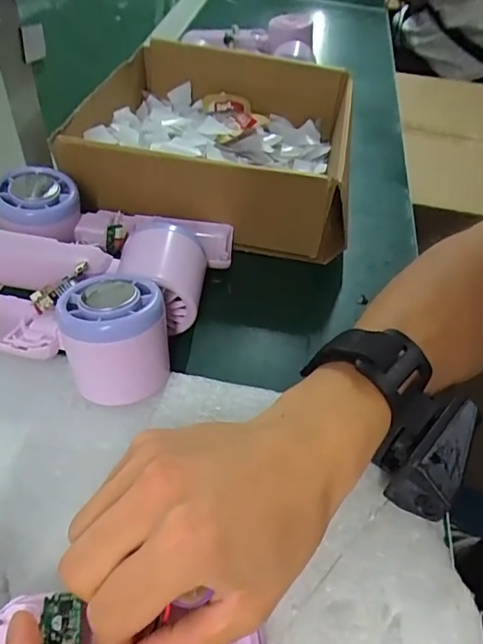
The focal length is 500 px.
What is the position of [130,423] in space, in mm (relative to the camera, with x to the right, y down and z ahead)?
(-62, 56, 280)

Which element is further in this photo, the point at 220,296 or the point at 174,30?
the point at 174,30

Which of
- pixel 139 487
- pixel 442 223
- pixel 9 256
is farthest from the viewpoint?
pixel 442 223

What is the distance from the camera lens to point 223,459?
0.199 metres

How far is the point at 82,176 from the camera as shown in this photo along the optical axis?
375mm

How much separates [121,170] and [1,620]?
280mm

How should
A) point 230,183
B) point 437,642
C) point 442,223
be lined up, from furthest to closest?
1. point 442,223
2. point 230,183
3. point 437,642

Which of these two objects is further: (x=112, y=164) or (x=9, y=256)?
(x=112, y=164)

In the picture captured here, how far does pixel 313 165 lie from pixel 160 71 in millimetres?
204

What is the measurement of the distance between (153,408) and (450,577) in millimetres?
172

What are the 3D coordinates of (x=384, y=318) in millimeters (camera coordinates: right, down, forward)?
(84, -2, 297)

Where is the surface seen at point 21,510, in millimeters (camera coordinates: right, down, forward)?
(-107, 92, 246)

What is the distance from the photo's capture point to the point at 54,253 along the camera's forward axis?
0.312 metres

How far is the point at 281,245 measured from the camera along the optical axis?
0.390m

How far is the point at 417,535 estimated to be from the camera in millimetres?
251

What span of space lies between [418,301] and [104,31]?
25.15 inches

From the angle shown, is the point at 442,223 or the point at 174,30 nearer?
the point at 442,223

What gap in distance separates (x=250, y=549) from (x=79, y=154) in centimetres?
29.3

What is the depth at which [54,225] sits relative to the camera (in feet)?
1.115

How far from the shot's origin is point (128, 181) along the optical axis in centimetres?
37.0

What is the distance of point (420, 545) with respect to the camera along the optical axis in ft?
0.813

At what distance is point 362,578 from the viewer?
237mm

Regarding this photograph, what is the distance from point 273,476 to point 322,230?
8.74 inches
